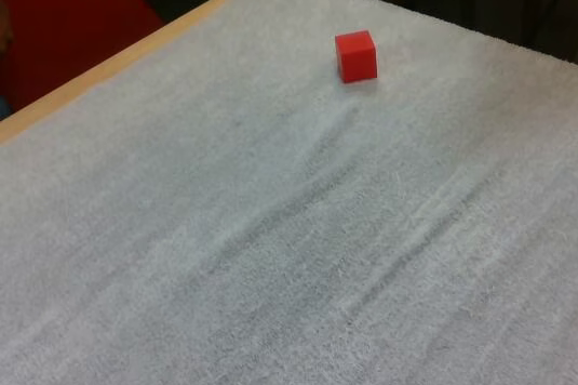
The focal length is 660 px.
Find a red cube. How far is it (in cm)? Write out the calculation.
Position in the image: (357, 53)
Opposite edges: (352, 33), (361, 79)
Size in pixels = √((361 − 352)² + (79 − 33)²) = 47 px
Physical size ≈ 4.7 cm
Depth = focal length × physical size / size in pixels = 660 × 4.7 / 47 = 66.0 cm
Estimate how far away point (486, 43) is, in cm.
67.2
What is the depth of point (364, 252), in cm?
50.6
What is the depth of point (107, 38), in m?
1.17
